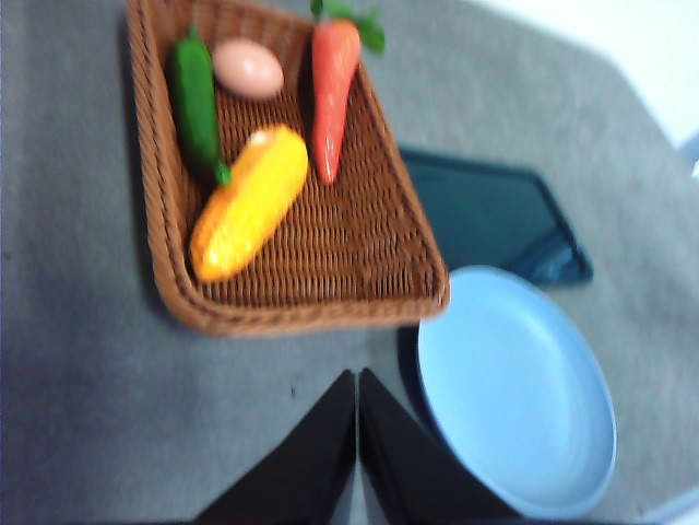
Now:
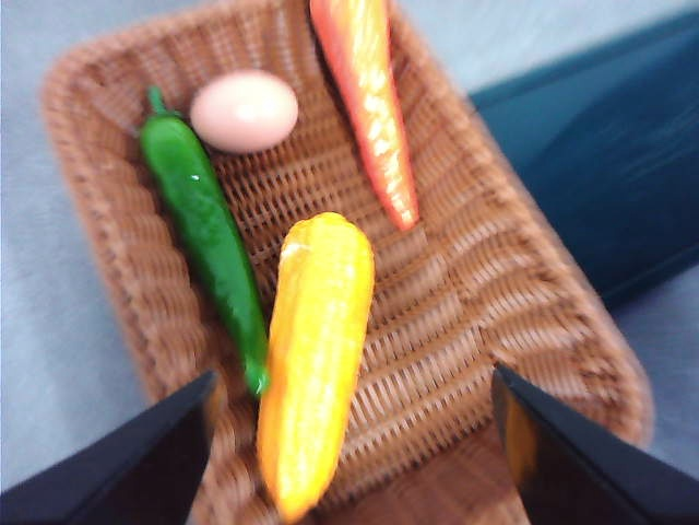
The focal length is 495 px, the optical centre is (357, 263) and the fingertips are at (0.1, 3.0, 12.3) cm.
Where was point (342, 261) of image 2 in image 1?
[291, 154]
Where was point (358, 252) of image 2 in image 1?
[301, 157]
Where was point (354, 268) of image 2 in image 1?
[296, 162]
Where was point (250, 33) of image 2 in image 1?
[267, 32]
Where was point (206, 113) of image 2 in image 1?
[226, 54]
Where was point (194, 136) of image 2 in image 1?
[211, 64]
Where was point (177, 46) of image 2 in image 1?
[222, 10]
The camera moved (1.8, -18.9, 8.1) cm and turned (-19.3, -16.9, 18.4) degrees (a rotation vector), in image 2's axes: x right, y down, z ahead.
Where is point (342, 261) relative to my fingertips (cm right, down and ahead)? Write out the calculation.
In image 1: (291, 154)
Lens distortion: small
With the camera's turn undone = (291, 154) rotated by (19.3, 16.9, -18.4) degrees = (373, -32)
Disparity in y = -32 - 261 = -293 px
Pixels from centre = -32 - 263 = -295 px
Depth = (focal length * move down - pixels from centre * move ahead) / disparity = (495 * (-18.9) - (-295) * 8.1) / (-293) = (-9355.5 - (-2389.5)) / (-293) = -6966 / (-293) = 23.8 cm
Right of the camera = (x - centre x) * depth / focal length = (342 - 357) * 23.8 / 495 = -0.7 cm
Down from the camera = (y - centre y) * depth / focal length = (261 - 263) * 23.8 / 495 = -0.1 cm
From the fingertips = (right, down, depth) - fingertips = (-0.7, -0.1, 23.8) - (0.1, 3.0, 12.3) = (-0.8, -3.1, 11.5) cm
If I closed now, would that point be between the fingertips? no
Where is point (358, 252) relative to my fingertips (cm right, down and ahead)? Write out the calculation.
In image 1: (301, 157)
Lens distortion: small
With the camera's turn undone = (301, 157) rotated by (19.3, 16.9, -18.4) degrees = (385, -34)
Disparity in y = -34 - 252 = -286 px
Pixels from centre = -34 - 263 = -297 px
Depth = (focal length * move down - pixels from centre * move ahead) / disparity = (495 * (-18.9) - (-297) * 8.1) / (-286) = (-9355.5 - (-2405.7)) / (-286) = -6949.8 / (-286) = 24.3 cm
Right of the camera = (x - centre x) * depth / focal length = (358 - 357) * 24.3 / 495 = 0.0 cm
Down from the camera = (y - centre y) * depth / focal length = (252 - 263) * 24.3 / 495 = -0.5 cm
From the fingertips = (right, down, depth) - fingertips = (0.0, -0.5, 24.3) - (0.1, 3.0, 12.3) = (-0.1, -3.5, 12.0) cm
If I closed now, would that point be between the fingertips? no
